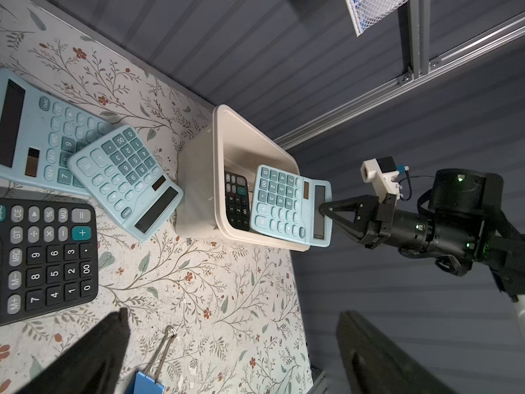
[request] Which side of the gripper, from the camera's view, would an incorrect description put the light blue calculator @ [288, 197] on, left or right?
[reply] left
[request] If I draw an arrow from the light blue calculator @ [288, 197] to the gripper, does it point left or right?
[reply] left
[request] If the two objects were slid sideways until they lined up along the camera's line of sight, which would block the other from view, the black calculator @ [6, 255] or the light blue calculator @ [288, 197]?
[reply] the black calculator
